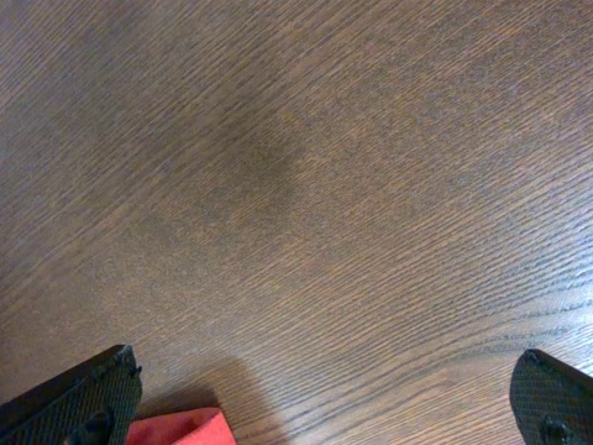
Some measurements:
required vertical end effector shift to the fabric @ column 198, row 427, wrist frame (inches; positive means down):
5.4
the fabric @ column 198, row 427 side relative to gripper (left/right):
left
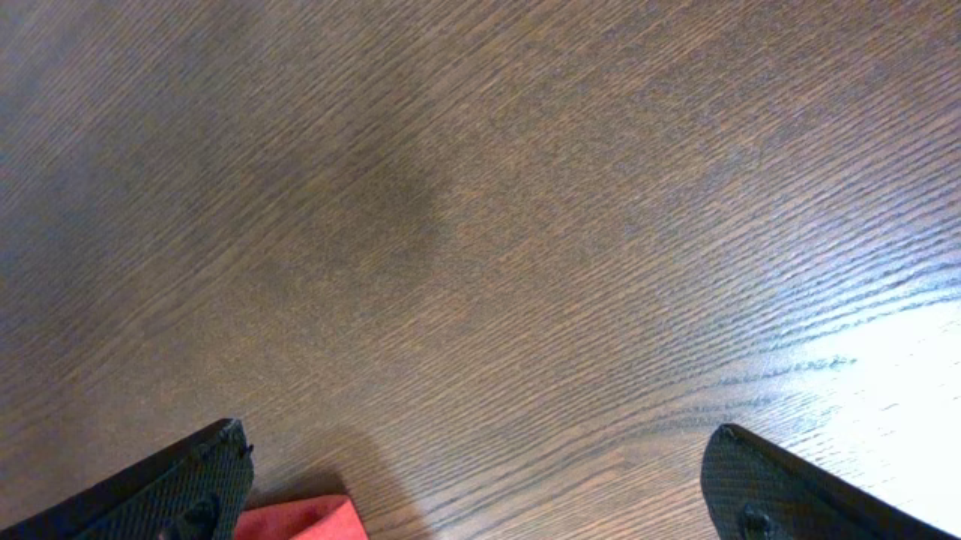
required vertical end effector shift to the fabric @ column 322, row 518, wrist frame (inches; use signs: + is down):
5.5
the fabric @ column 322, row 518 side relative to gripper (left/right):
left
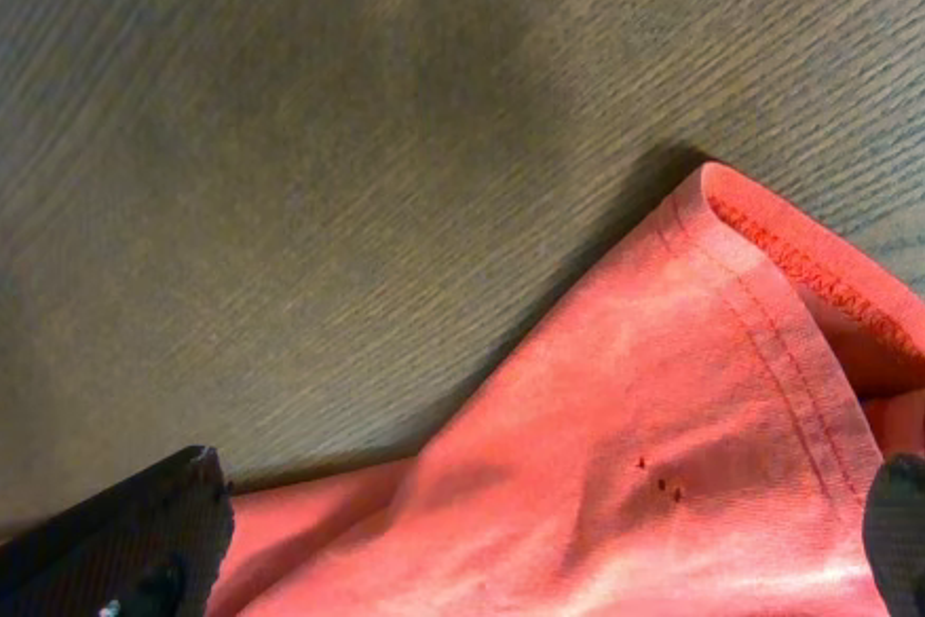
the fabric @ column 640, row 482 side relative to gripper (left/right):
right
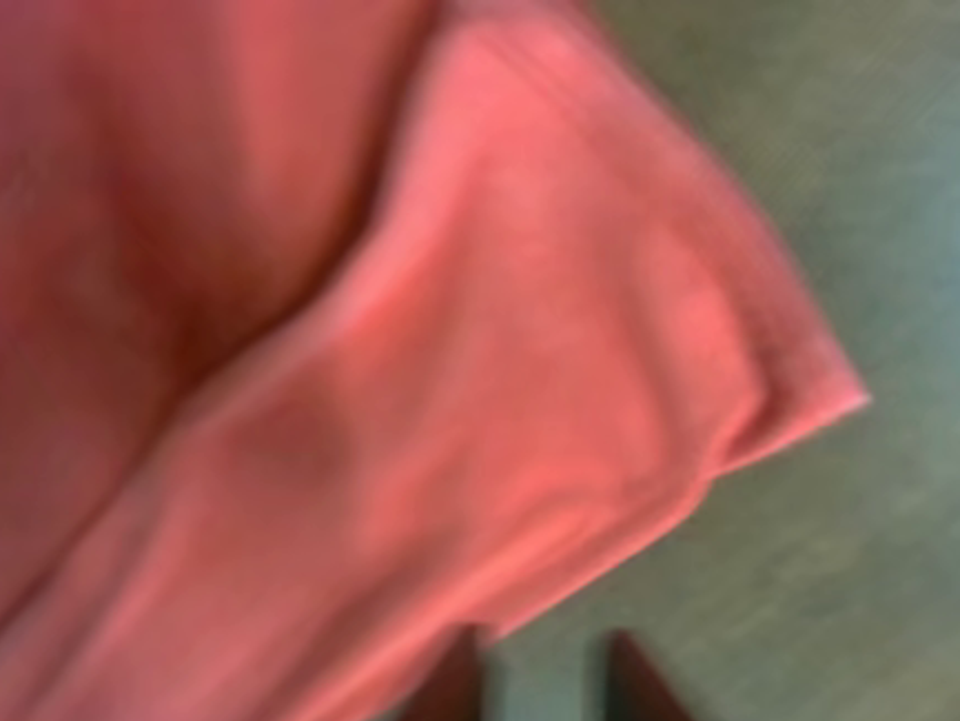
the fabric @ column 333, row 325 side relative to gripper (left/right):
left
